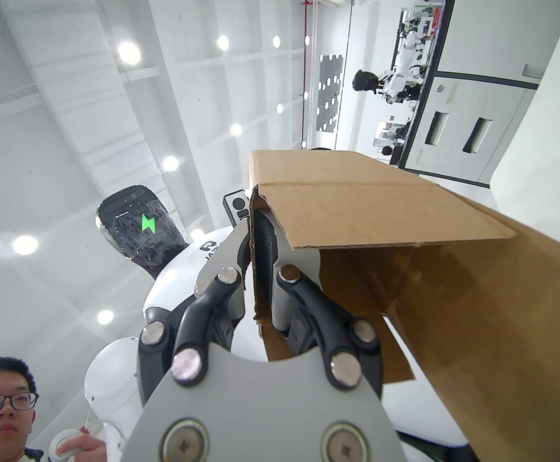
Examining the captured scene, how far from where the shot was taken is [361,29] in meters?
5.315

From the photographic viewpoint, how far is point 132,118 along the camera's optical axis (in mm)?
2932

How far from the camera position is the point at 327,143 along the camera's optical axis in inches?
289.97

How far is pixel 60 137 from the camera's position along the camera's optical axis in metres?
2.427

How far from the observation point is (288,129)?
6.326m

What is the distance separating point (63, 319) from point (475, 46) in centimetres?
478.8

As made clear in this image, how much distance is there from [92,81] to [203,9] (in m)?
2.322

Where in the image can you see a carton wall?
(255, 263)

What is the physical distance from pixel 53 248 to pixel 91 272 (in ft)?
2.068

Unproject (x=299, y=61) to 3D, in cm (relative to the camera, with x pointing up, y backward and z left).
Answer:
(480.7, -590.5, -87.3)

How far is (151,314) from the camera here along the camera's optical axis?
39.7 centimetres

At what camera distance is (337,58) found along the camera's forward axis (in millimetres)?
5897

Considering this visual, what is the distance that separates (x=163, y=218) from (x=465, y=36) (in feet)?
3.225

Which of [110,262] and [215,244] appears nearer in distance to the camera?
[215,244]

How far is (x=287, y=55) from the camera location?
5.334 meters

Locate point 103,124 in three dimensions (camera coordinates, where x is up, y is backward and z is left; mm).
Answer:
(1339, -2659, 2186)

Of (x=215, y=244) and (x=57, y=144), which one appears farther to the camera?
(x=57, y=144)

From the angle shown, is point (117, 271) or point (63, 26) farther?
point (117, 271)
